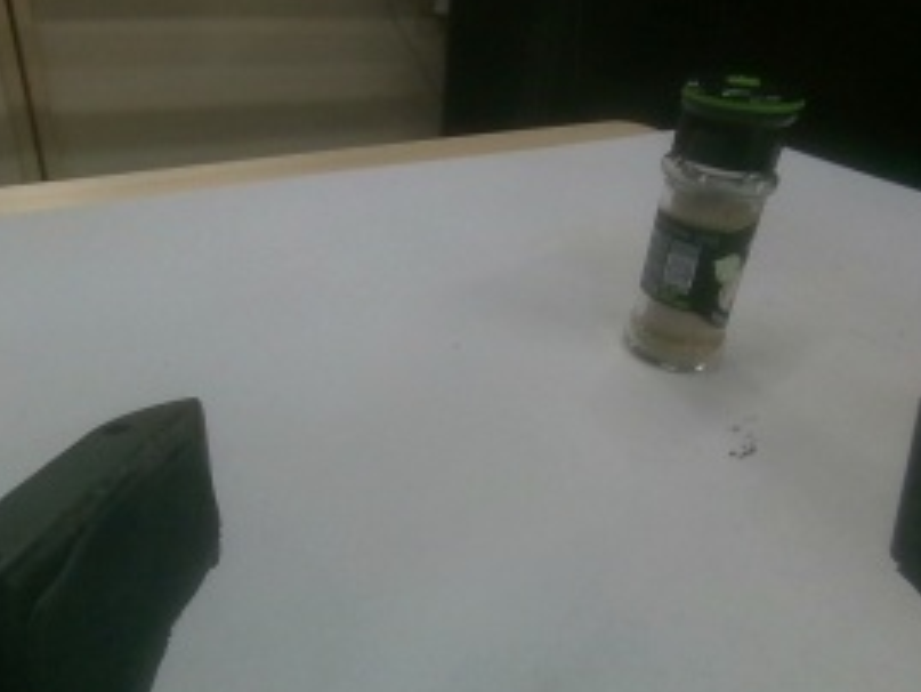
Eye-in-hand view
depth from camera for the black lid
It's roughly 25cm from the lens.
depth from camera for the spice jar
It's roughly 26cm from the lens.
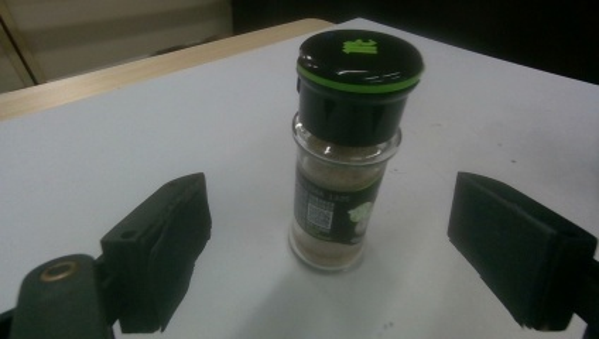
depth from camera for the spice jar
It's roughly 10cm from the lens.
